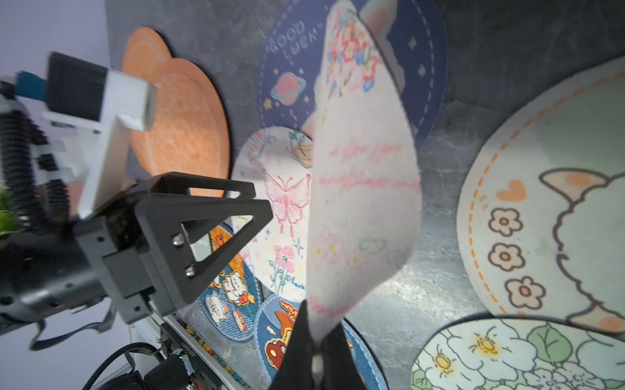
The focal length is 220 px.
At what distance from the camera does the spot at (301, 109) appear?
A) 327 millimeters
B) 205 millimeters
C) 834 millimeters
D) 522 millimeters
B) 205 millimeters
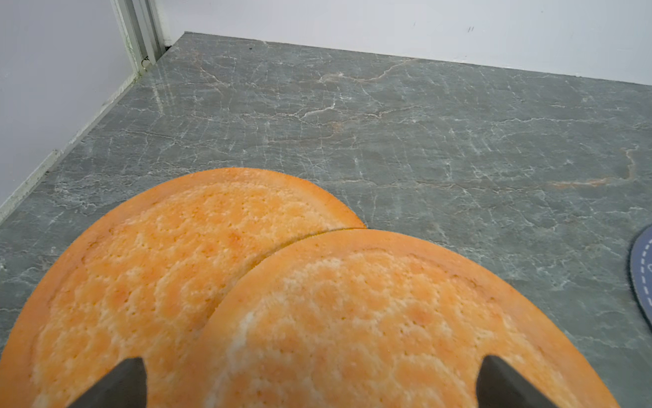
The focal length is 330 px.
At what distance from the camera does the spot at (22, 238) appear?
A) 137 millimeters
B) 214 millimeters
B) 214 millimeters
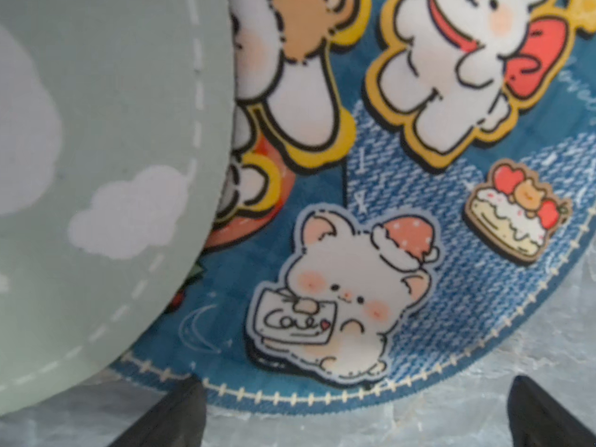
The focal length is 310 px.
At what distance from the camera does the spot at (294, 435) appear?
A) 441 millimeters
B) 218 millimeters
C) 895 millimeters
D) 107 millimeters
D) 107 millimeters
